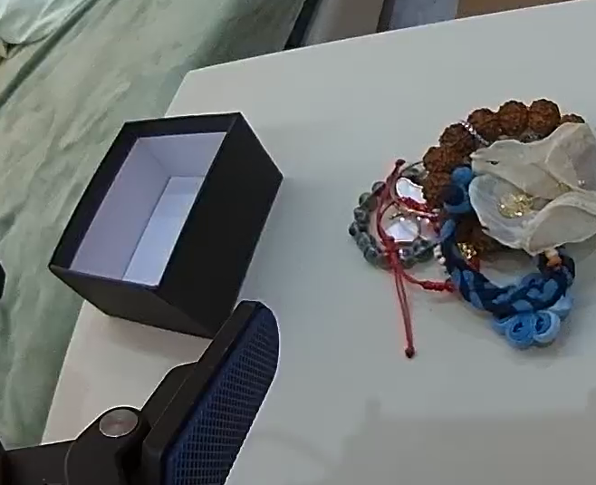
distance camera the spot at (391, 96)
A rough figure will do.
about 35 cm

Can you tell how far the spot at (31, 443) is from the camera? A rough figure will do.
about 34 cm

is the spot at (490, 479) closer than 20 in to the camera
yes

